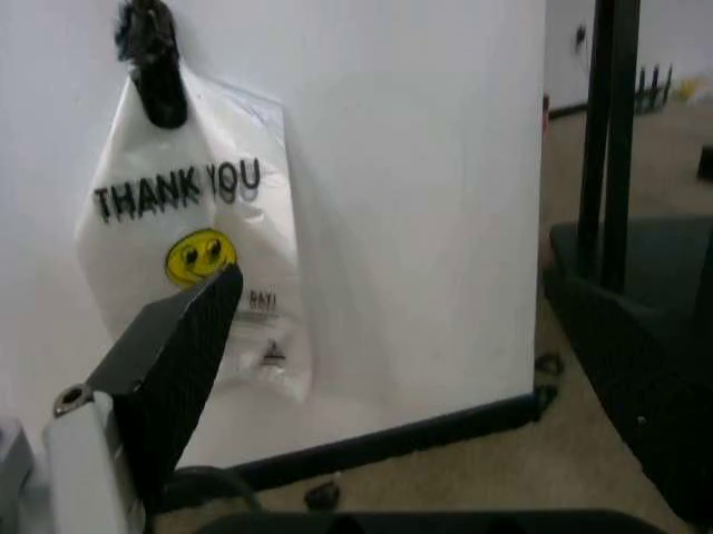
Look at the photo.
Q1. From the camera, how far is the point at (121, 188)? Answer in a sentence.
A1. Along the camera's viewing axis, the point at (121, 188) is 48.7cm out.

Q2. So how far is the point at (121, 188) from the point at (142, 282)? Answer in a sentence.
A2. The distance from the point at (121, 188) to the point at (142, 282) is 10.5cm.

Q3. Could you figure out which of the point at (142, 282) and the point at (305, 453) is farther away? Answer in a sentence.
A3. From the camera's viewpoint, the farther of the point at (142, 282) and the point at (305, 453) is the point at (305, 453).

